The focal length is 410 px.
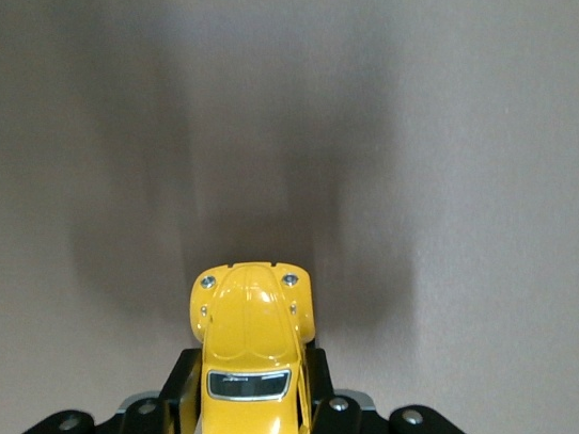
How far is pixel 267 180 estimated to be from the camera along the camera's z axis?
0.162 meters

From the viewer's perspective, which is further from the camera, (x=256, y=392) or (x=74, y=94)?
(x=74, y=94)

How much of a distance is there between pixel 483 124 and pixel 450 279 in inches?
2.37

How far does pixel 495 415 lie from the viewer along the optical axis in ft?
0.549

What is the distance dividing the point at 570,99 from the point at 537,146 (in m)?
0.020

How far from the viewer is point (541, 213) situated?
0.156 meters

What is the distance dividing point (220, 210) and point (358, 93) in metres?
0.070

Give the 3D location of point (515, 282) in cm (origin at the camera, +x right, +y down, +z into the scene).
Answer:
(8.7, 2.5, 16.0)

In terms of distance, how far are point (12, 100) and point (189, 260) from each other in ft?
0.319

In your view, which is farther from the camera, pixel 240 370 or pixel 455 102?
pixel 455 102

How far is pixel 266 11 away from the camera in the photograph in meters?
0.153

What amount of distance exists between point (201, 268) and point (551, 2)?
0.533 ft

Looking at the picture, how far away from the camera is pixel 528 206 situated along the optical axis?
156 millimetres

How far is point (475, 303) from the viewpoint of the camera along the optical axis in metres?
0.162

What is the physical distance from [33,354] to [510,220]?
0.206 meters

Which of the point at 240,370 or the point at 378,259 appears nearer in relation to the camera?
the point at 240,370

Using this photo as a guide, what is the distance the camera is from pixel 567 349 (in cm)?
16.2

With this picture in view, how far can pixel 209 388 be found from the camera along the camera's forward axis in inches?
4.98

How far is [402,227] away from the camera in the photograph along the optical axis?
0.161m

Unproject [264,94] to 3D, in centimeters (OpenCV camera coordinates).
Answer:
(-1.0, -4.7, 15.7)

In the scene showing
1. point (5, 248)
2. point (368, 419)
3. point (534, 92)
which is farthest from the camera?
point (5, 248)

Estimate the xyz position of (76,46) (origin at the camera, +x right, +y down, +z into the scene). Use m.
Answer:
(-0.084, -0.067, 0.160)

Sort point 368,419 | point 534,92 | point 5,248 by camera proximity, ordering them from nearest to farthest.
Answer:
point 368,419 < point 534,92 < point 5,248
